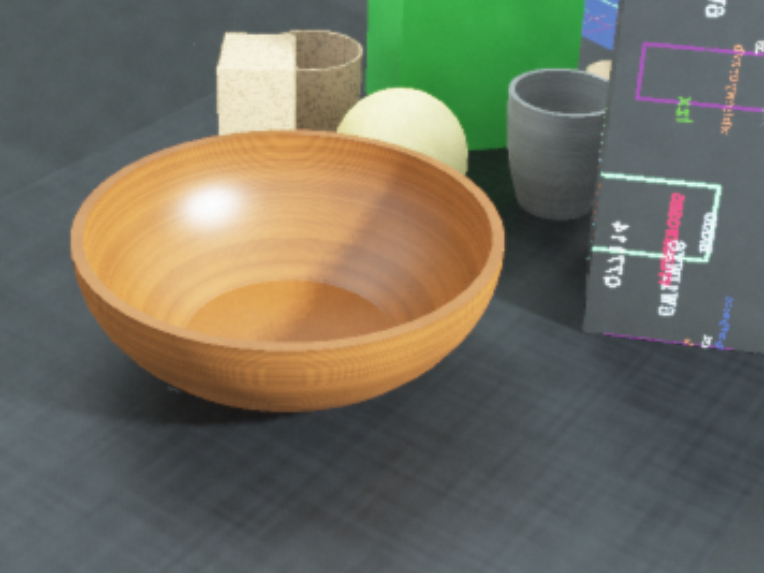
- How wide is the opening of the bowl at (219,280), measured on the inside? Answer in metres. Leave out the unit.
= 0.141
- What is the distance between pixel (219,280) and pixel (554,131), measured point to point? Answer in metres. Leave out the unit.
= 0.150
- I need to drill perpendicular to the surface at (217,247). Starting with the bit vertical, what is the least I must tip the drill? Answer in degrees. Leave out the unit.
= 42
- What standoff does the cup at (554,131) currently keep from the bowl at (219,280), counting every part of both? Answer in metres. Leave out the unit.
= 0.061
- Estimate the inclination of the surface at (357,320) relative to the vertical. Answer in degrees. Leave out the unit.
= 90
